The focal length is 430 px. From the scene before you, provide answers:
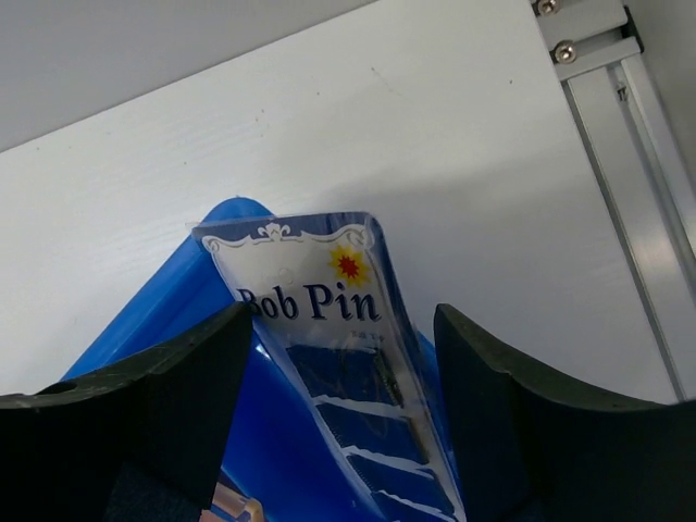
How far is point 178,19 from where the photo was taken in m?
0.242

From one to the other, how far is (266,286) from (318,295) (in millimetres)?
19

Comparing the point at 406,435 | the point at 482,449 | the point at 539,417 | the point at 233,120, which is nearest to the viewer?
the point at 539,417

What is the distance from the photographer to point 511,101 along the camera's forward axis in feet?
0.725

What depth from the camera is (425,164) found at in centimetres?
22.5

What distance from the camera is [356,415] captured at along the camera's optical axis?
144 millimetres

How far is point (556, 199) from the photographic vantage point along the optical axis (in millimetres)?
217

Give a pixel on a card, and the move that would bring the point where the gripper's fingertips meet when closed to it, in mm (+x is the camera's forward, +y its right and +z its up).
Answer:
(326, 370), offset (-11, -4, -17)

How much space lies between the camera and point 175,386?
8.8 centimetres

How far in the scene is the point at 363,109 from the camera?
23.0 centimetres

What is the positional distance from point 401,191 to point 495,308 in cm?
7.7

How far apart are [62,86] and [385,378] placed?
0.257m

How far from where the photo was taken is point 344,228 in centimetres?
10.7

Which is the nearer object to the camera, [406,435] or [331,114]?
[406,435]

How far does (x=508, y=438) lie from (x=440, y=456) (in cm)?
6.9

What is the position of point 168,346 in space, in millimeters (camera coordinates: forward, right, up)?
(101, -45, -21)

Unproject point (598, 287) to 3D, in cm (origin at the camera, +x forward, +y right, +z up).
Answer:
(21.3, 12.1, -1.5)
